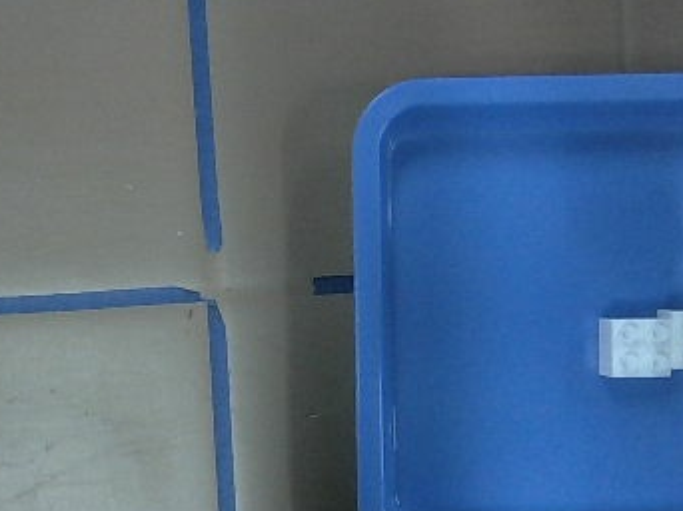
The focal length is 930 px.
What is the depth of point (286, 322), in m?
0.529
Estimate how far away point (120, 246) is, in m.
0.529
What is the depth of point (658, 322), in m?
0.504
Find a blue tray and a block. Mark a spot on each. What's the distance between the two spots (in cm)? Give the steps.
Blue tray: at (530, 208), depth: about 52.3 cm
Block: at (632, 344), depth: about 50.5 cm
Gap across the image: about 9.1 cm
Depth gap = 52.3 - 50.5 = 1.8 cm
Distance = sqrt(gap across the image^2 + depth gap^2) = sqrt(9.1^2 + 1.8^2) = 9.3 cm
